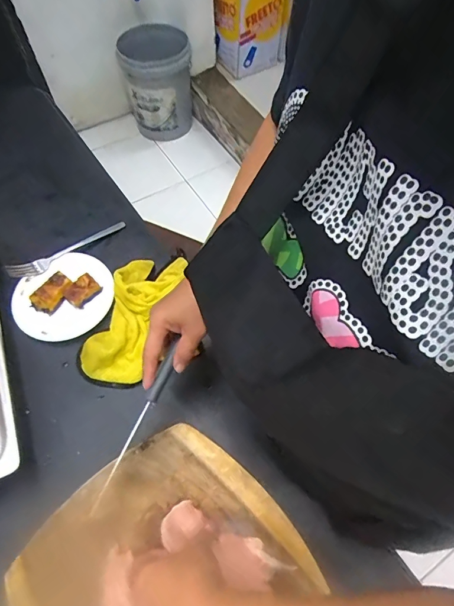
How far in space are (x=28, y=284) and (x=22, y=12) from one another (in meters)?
1.220

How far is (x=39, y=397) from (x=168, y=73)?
4.853ft

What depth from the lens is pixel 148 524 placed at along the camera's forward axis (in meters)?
0.449

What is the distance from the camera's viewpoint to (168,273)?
2.063 feet

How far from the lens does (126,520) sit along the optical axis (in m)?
0.449

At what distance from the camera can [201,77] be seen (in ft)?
5.532

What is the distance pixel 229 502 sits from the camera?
0.459 meters

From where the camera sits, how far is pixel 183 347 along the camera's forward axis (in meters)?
0.436

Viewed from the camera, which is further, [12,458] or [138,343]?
[138,343]

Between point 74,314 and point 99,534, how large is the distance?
30.2cm

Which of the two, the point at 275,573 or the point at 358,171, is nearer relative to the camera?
the point at 358,171

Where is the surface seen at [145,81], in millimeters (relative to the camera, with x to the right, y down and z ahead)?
(-314, -855, 1532)

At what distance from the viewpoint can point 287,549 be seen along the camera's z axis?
1.431 feet

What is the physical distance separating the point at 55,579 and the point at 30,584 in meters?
0.025

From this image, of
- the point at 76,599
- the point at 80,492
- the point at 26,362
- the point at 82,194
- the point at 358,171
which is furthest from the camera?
the point at 82,194

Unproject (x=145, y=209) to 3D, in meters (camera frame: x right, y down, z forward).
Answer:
(-0.326, -0.373, 1.578)

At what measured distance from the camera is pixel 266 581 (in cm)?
41.6

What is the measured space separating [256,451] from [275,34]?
1729mm

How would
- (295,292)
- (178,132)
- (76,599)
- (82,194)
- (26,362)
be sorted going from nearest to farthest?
(295,292), (76,599), (26,362), (82,194), (178,132)

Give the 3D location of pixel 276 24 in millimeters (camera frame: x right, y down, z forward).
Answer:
(202, -1126, 1606)

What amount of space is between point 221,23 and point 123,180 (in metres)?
0.750

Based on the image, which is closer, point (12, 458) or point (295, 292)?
point (295, 292)

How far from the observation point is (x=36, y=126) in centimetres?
105.1
